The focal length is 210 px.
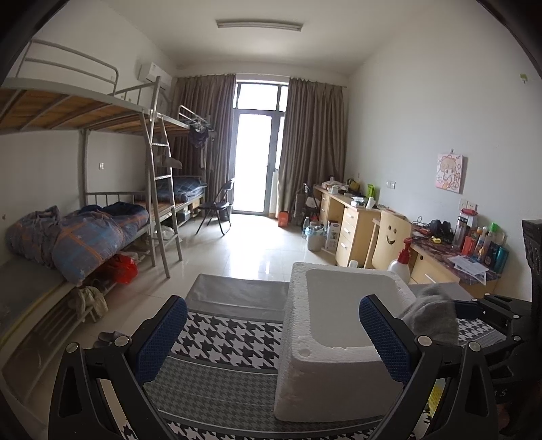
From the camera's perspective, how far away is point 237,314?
1.317 feet

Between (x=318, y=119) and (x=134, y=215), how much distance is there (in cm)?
329.4

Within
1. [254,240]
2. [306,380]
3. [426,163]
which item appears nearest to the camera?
[306,380]

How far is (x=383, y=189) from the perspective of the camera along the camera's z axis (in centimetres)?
222.1

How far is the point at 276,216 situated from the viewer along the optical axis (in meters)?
3.764

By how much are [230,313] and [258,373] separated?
0.513ft

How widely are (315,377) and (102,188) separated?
111.19 inches

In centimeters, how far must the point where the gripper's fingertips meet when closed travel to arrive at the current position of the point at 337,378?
10.9

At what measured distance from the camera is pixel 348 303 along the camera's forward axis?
0.296m

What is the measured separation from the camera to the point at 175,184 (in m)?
3.007

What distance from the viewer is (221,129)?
325.9 cm

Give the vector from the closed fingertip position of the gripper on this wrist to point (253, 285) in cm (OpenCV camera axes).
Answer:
(-4.8, 9.0, 37.9)

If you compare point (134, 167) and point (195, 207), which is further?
point (195, 207)

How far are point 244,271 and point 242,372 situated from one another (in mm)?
1751

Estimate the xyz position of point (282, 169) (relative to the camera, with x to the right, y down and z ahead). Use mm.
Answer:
(168, -1165, 3548)

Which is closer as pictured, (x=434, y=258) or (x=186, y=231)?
(x=434, y=258)

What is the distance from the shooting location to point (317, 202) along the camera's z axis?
313.3 centimetres

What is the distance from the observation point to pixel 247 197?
12.600ft

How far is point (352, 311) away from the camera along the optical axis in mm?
299

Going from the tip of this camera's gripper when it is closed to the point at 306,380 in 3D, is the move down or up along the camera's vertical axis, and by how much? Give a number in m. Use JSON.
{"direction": "down", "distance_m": 0.091}

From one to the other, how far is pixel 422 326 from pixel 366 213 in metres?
1.746

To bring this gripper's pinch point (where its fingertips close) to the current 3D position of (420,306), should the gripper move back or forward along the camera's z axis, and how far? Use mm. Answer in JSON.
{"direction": "forward", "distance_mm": 31}

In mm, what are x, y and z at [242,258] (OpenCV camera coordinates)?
(-332, 254, 2256)

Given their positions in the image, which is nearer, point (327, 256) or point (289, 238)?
point (327, 256)

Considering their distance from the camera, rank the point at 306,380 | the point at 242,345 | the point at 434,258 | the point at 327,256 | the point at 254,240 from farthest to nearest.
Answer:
the point at 254,240
the point at 327,256
the point at 434,258
the point at 242,345
the point at 306,380

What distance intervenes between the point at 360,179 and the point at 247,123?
2.224 meters

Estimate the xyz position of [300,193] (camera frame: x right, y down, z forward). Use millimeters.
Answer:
(441, -662, 3246)
